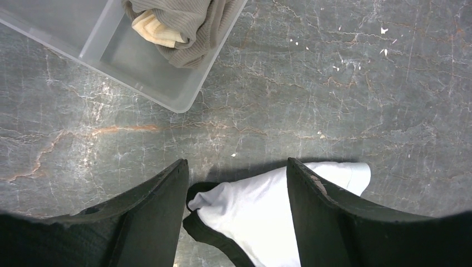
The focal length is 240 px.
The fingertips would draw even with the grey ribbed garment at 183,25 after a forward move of 7 cm.
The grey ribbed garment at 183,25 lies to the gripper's left.
